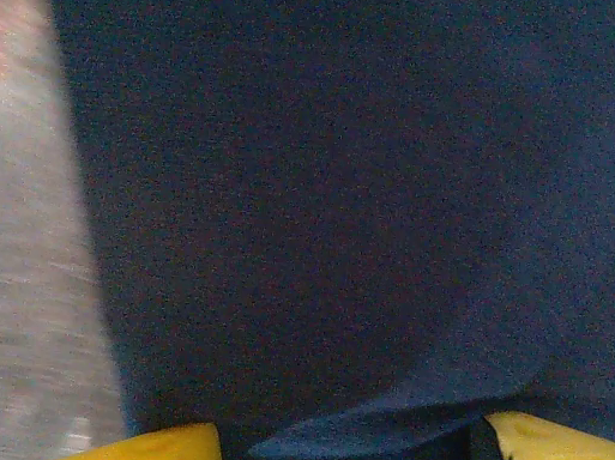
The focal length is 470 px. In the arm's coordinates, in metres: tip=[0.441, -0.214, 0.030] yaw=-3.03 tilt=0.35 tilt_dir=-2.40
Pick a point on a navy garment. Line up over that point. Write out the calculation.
Navy garment: pixel (403, 204)
Spot straight below the gripper: (338, 430)
Offset right in the picture ≈ 0.015 m
Offset up in the picture ≈ 0.045 m
Picture right, in the arm's axes = (cos(yaw), sin(yaw)) = (cos(-3.03), sin(-3.03)) = (-0.994, -0.111)
Picture up, in the arm's axes = (-sin(yaw), cos(yaw)) = (0.111, -0.994)
Move = offset right × picture right + offset up × picture up = 0.015 × (-0.994, -0.111) + 0.045 × (0.111, -0.994) = (-0.010, -0.046) m
Goal = tip + move = (0.441, -0.214) + (-0.010, -0.046) = (0.431, -0.260) m
Length of the move = √((-0.010)² + (-0.046)²) = 0.047 m
Already lined up (within 0.02 m)? 0.047 ≥ 0.02, so no
